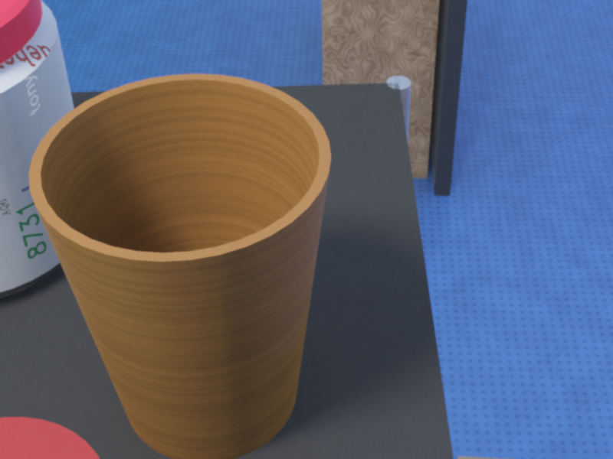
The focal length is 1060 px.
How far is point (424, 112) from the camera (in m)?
2.407
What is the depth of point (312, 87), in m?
0.468
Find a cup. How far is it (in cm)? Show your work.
Position in the image: (188, 190)
Endpoints: (140, 437), (193, 74)
Span in pixels = sqrt((193 - 140)**2 + (437 - 74)**2) = 367 px
True span ~ 11.1 cm
Depth = focal length * true span / span in pixels = 1060 * 11.1 / 367 = 32.1 cm
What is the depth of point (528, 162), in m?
2.576
